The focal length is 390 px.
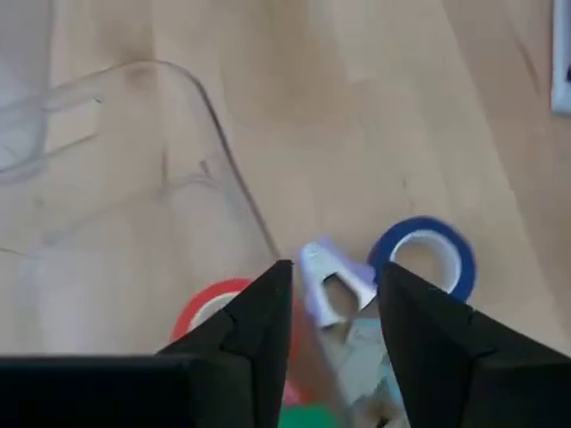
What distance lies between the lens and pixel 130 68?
298mm

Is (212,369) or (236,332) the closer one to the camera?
(212,369)

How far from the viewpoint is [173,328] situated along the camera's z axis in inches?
9.61

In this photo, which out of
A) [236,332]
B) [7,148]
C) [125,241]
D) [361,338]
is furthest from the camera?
[7,148]

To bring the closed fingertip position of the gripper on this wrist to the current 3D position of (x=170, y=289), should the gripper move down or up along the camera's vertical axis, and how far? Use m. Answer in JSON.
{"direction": "down", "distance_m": 0.030}

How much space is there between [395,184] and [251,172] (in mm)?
101

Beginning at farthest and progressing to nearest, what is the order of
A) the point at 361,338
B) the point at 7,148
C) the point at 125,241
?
the point at 7,148 > the point at 125,241 > the point at 361,338

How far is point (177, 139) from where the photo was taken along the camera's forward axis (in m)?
0.280

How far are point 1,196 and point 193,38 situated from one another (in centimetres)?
17.9

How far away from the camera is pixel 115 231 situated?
263mm

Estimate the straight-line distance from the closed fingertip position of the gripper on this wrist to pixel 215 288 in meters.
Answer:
0.137

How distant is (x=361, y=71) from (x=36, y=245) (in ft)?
0.853

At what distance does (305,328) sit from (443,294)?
6.72 inches

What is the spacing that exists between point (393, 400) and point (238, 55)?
26.5cm

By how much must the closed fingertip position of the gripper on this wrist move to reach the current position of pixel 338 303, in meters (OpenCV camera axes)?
(0.018, 0.039, 0.136)

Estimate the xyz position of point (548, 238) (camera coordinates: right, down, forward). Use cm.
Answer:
(17.9, 1.7, 25.2)

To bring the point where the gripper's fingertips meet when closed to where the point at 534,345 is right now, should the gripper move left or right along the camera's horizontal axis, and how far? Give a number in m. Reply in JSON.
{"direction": "right", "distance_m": 0.025}

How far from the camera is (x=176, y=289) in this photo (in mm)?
251

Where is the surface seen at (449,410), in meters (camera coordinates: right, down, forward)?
(0.029, 0.034, 0.066)

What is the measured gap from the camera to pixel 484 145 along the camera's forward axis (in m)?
0.272

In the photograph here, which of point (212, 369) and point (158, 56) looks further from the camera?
point (158, 56)

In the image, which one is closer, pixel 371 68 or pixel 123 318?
pixel 123 318

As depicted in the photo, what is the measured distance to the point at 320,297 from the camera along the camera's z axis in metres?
0.237

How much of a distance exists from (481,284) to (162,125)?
0.247 m

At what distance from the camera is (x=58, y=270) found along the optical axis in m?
0.256

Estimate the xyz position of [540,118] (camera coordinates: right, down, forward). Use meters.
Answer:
(0.191, -0.072, 0.277)

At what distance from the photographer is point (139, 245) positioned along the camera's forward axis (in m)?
0.260
